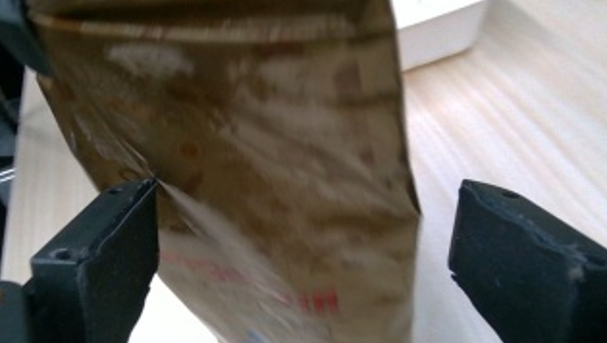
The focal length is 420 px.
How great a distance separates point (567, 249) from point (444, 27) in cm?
25.9

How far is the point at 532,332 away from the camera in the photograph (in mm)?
78

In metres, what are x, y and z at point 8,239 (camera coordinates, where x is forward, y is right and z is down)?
(0.283, -0.214, 0.050)

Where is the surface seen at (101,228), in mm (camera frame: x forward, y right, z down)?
(70, -35, 10)

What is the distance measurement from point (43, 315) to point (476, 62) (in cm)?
33.5

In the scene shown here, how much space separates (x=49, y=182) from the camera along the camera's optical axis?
31.3cm

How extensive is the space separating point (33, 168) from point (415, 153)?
0.978 feet

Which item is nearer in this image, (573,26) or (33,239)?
(33,239)

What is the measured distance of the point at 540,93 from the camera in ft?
0.993

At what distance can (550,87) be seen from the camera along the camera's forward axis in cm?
30.5

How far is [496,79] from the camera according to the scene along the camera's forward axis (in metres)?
0.316

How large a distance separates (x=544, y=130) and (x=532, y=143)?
0.015 metres

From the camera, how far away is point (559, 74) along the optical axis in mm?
311

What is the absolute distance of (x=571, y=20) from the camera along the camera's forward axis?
0.344 metres

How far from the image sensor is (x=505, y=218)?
8.4cm

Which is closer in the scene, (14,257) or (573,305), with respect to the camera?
(573,305)

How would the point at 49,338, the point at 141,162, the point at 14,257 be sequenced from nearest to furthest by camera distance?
the point at 49,338 → the point at 141,162 → the point at 14,257

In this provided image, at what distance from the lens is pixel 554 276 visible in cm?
7.3

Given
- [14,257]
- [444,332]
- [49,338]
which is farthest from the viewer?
[14,257]

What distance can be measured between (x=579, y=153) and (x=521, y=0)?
0.166 m

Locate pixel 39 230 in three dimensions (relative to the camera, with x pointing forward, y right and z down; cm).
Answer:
(28.5, -19.1, 4.3)

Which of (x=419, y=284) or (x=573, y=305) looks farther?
(x=419, y=284)

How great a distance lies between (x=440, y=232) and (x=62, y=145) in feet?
0.985
